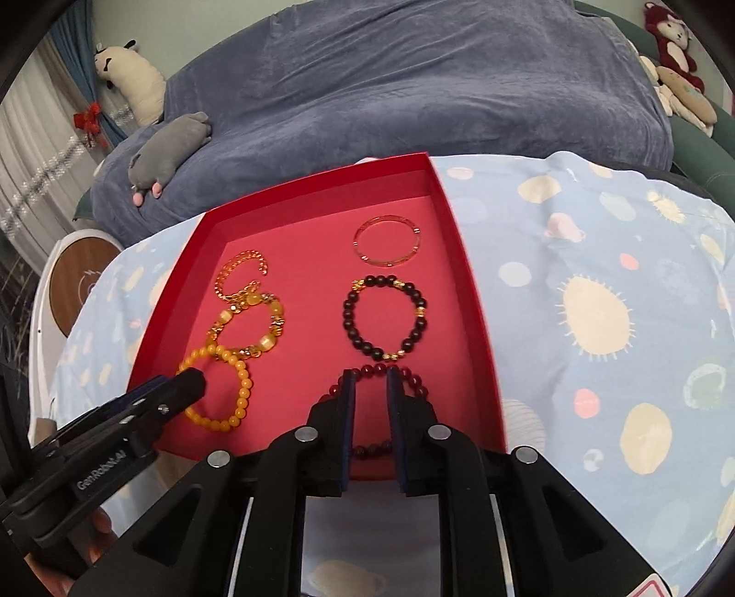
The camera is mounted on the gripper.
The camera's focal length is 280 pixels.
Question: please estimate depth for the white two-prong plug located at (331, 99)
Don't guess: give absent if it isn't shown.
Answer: absent

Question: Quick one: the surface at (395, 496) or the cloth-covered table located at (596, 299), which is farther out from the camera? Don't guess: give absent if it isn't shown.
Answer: The cloth-covered table located at (596, 299).

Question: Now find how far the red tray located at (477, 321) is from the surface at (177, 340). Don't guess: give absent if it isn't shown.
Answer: 23.8 cm.

